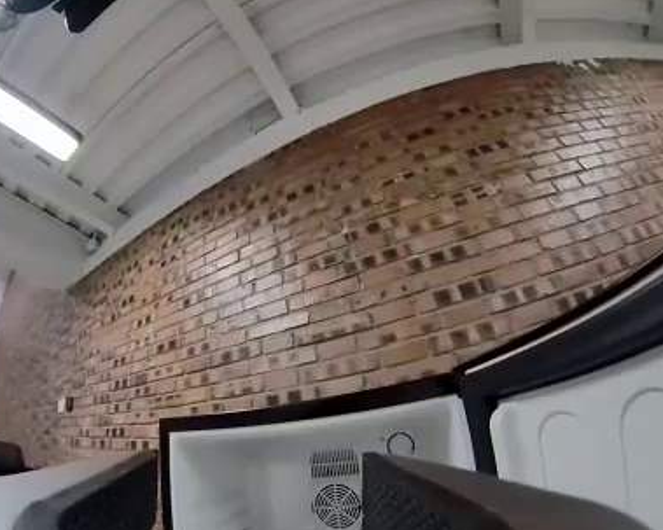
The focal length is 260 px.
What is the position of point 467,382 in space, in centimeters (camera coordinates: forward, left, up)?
(20.2, -11.8, -9.1)

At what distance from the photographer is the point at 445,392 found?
246mm

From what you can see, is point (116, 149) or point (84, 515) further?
point (116, 149)

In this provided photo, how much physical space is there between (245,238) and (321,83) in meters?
1.15

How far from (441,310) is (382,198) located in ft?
1.51

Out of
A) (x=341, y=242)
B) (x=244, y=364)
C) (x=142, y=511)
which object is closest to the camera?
(x=142, y=511)

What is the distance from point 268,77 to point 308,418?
1.61m

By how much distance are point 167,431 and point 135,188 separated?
2.05 m

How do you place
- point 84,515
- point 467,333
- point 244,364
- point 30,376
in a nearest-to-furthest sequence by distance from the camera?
1. point 84,515
2. point 467,333
3. point 244,364
4. point 30,376

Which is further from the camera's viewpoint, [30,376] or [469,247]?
[30,376]

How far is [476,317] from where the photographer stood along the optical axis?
2.341 feet

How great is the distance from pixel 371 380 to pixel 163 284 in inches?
42.89

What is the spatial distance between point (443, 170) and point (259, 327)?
2.908ft

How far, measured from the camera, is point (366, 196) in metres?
1.02

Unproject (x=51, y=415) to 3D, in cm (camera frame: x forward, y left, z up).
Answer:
(96.7, 193.5, -99.5)

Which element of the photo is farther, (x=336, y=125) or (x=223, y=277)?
(x=336, y=125)

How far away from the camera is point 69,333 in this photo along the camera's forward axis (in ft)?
4.21

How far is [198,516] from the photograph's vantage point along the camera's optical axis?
23.6cm

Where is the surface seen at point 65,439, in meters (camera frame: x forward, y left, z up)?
(0.842, 1.606, -1.037)

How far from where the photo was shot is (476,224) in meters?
0.85

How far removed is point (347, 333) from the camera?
2.579 ft

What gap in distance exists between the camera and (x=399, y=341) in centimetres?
73.4

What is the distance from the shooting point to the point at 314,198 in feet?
3.60
